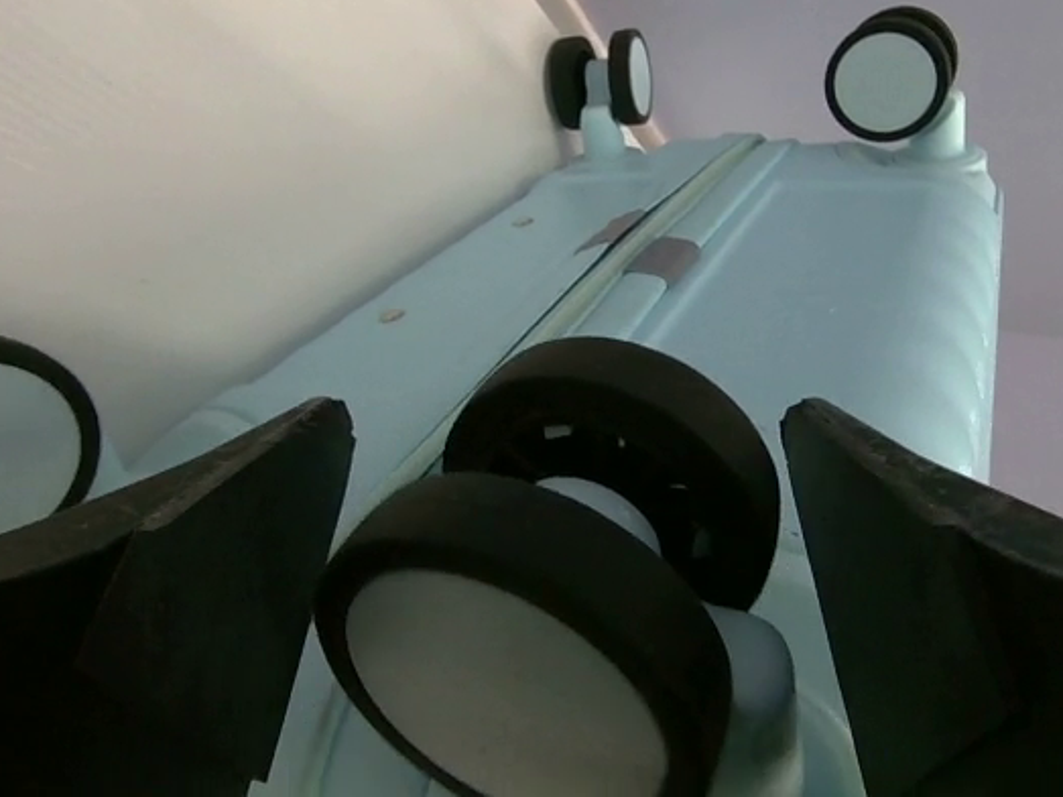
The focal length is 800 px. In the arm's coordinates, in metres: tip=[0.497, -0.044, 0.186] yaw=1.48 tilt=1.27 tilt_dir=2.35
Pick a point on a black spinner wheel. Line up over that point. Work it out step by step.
Black spinner wheel: at (551, 615)
Where the gripper would land: (35, 363)
Gap right in the image ≈ -0.052 m, after correcting for the viewing angle (in raw pixels, the point is right of the landing spot)
Gap up in the image ≈ -0.015 m
Image right, in the arm's axes = (cos(yaw), sin(yaw)) = (cos(1.48), sin(1.48)) = (0.091, 0.996)
Image up, in the arm's axes = (-sin(yaw), cos(yaw)) = (-0.996, 0.091)
Move = gap right · image right + gap up · image up = -0.052 · (0.091, 0.996) + (-0.015) · (-0.996, 0.091) = (0.010, -0.053) m
Target = tip + move = (0.497, -0.044) + (0.010, -0.053) = (0.507, -0.097) m
Distance to move = √(0.010² + (-0.053)²) = 0.054 m
Lined up to begin with (within 0.02 m)? 0.054 ≥ 0.02, so no
